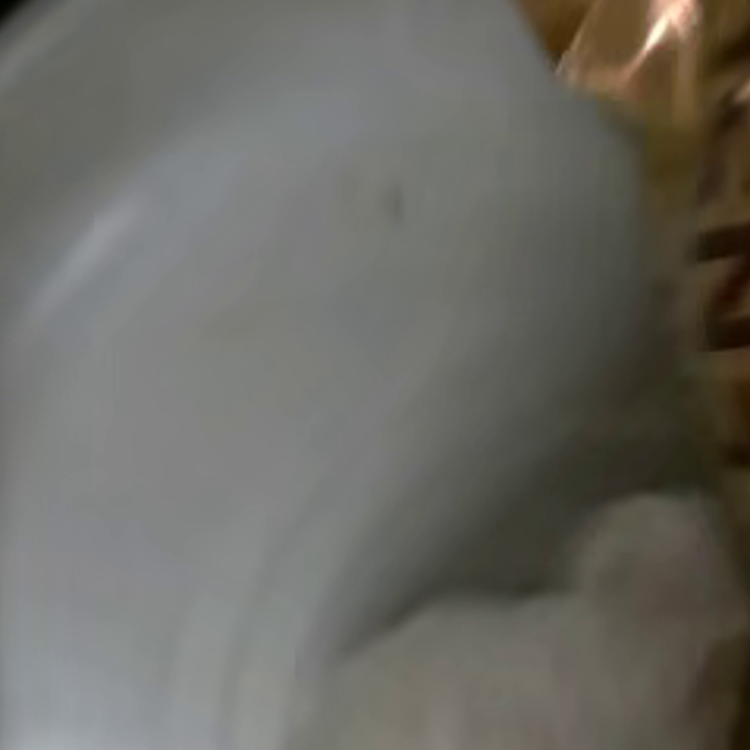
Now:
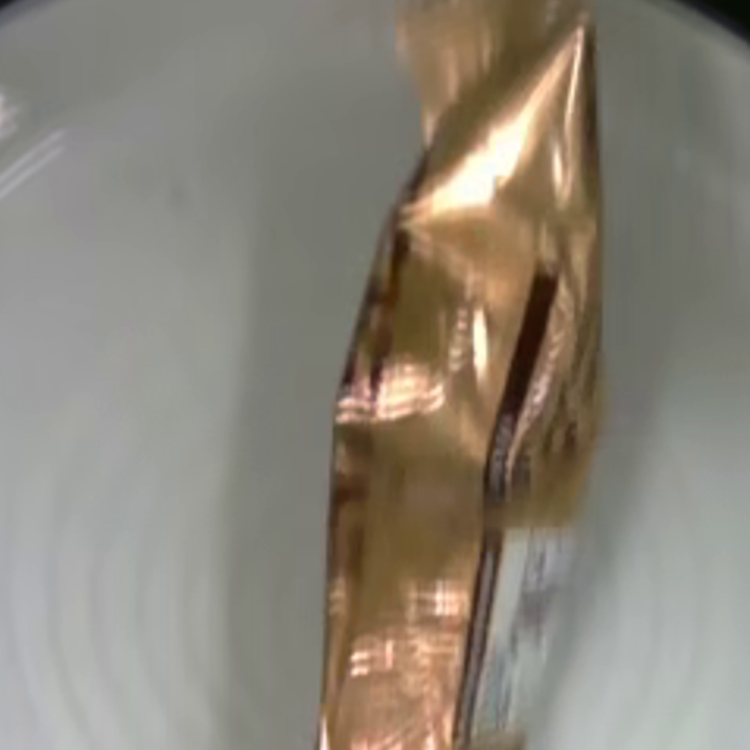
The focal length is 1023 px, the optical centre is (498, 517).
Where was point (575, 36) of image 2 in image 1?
out of view
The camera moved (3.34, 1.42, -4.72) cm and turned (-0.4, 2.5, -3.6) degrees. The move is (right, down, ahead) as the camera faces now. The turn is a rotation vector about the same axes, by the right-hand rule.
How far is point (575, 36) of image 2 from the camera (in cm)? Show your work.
Same point in image 1: out of view, so can't triangulate
Estimated depth ≈ 11.2 cm
